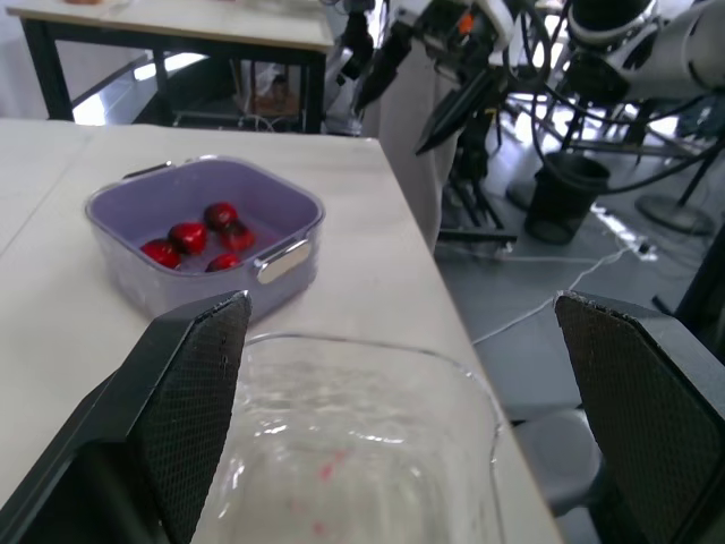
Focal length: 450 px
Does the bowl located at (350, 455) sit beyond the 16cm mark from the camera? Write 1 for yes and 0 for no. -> 1
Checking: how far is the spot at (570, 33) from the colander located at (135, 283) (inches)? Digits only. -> 15.8
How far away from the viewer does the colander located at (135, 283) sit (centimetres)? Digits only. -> 30.9
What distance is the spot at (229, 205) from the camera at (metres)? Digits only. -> 0.414
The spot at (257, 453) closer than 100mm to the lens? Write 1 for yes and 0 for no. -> 0
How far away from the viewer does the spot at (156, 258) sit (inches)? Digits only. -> 13.8
